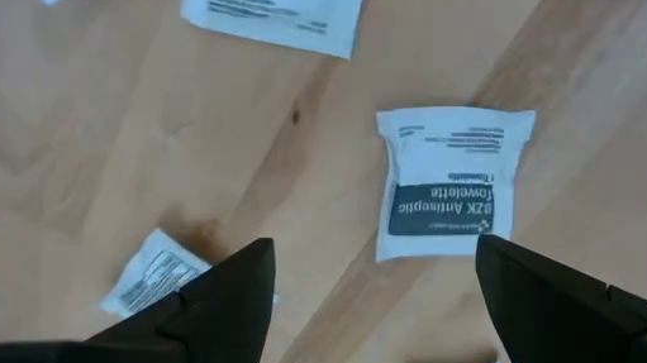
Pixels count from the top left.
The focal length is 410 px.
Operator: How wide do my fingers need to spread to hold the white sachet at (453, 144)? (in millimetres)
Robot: It's about 42 mm across.
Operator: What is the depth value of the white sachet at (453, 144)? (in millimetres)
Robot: Close to 129 mm.
